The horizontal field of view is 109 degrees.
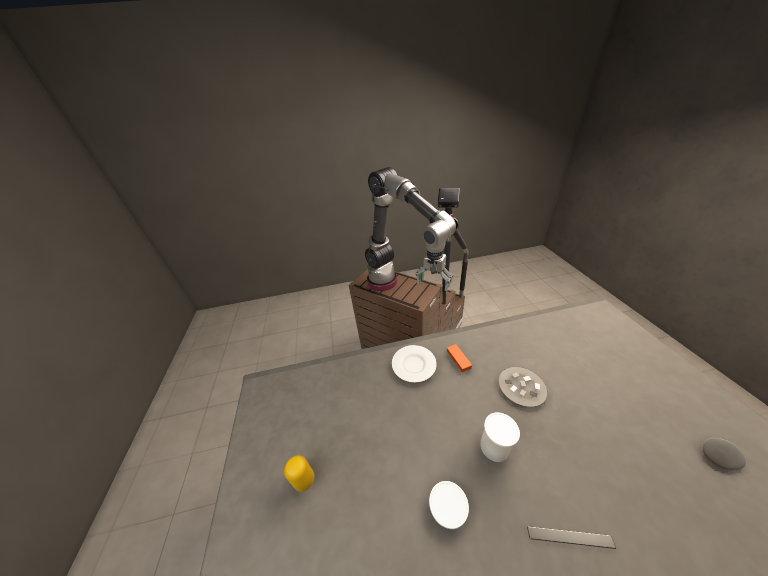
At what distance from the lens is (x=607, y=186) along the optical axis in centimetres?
248.5

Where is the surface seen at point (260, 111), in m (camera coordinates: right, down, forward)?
(-0.924, -1.321, 2.059)

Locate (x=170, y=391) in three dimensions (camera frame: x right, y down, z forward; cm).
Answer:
(-169.6, 82.2, 218.5)

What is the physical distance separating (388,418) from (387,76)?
2.351m

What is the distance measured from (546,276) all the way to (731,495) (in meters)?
2.365

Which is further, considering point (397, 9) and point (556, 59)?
point (556, 59)

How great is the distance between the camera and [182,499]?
1.600m

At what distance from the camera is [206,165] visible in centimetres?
219.1

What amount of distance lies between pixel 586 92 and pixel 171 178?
11.895ft

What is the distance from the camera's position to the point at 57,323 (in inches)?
61.64

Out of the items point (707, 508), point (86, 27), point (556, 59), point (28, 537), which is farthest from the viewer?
point (556, 59)

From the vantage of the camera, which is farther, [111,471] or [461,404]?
[111,471]

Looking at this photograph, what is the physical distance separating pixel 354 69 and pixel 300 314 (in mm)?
2117

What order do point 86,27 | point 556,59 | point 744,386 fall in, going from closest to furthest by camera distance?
point 86,27 → point 744,386 → point 556,59

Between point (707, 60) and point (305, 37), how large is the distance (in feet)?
8.427

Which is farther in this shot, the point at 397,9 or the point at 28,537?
the point at 397,9

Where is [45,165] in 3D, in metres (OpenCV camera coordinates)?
(-2.056, -0.744, 1.671)

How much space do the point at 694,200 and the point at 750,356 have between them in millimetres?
1079

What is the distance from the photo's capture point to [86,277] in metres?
1.792

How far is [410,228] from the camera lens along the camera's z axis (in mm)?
2907

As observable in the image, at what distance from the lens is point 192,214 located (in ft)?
7.819

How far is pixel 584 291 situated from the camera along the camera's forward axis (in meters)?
2.708

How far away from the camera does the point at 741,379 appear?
1842mm
